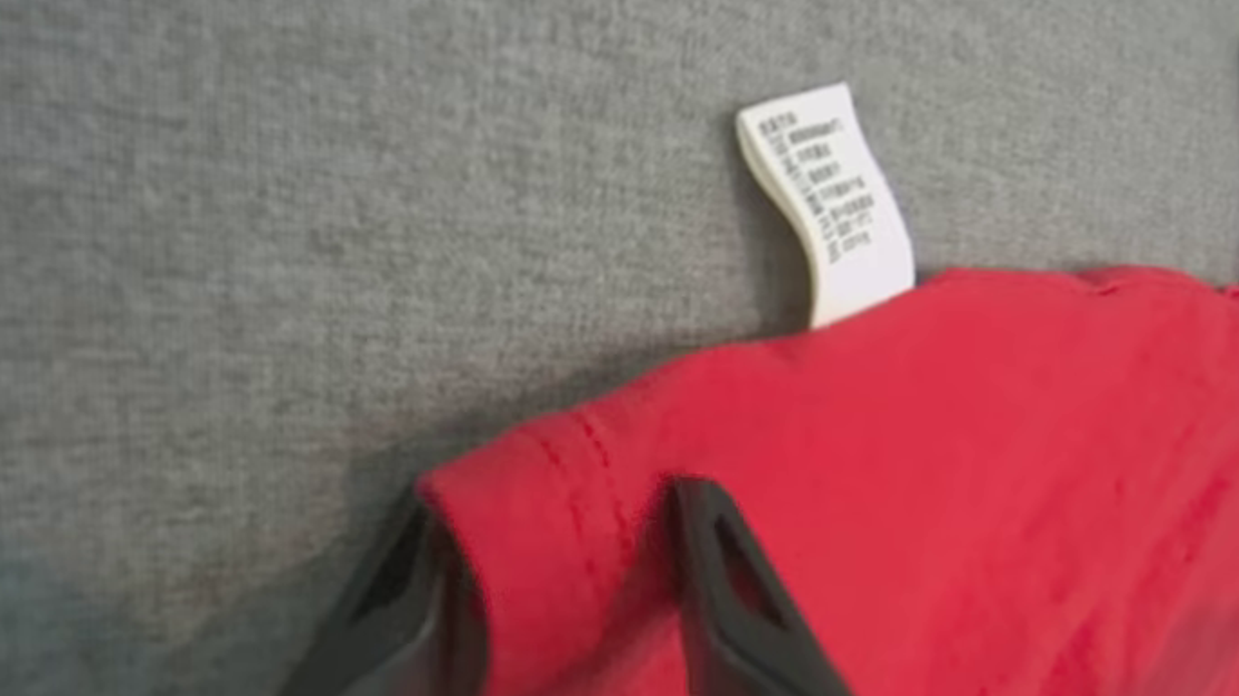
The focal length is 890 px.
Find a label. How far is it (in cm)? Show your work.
Location: (829, 203)
Opposite edges: (787, 97), (869, 305)
Size in the image = sqrt((869 - 787)^2 + (305 - 97)^2) = 224 px
Physical size: about 3.0 cm
Distance from the camera = focal length * physical size / size in the image = 890 * 3.0 / 224 = 11.9 cm
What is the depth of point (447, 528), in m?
0.09
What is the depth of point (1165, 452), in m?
0.20
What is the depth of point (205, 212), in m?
0.08
